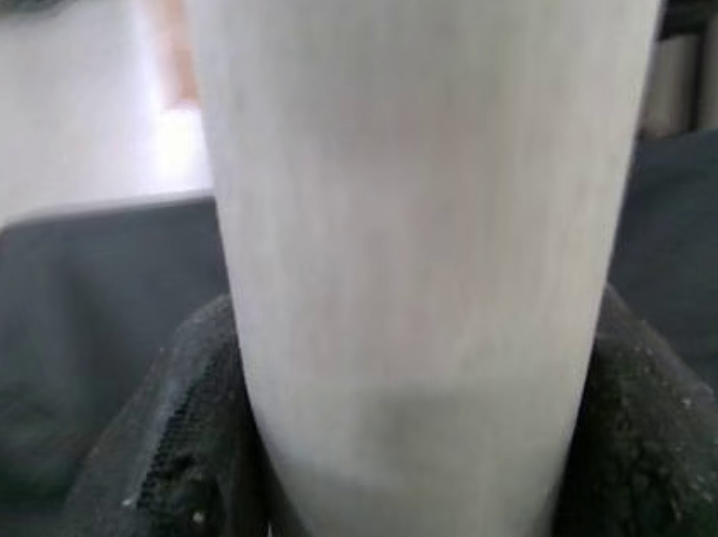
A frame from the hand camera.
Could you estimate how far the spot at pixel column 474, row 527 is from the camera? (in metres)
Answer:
~0.068 metres.
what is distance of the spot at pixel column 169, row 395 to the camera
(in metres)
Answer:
~0.067 metres.
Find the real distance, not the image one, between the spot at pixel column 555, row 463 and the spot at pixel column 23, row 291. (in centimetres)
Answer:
~35.4 centimetres.
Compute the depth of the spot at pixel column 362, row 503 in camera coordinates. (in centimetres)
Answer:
~6.6 centimetres.
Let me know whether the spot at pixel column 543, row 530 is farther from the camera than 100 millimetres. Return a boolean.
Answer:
False
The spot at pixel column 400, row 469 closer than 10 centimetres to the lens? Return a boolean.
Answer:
True
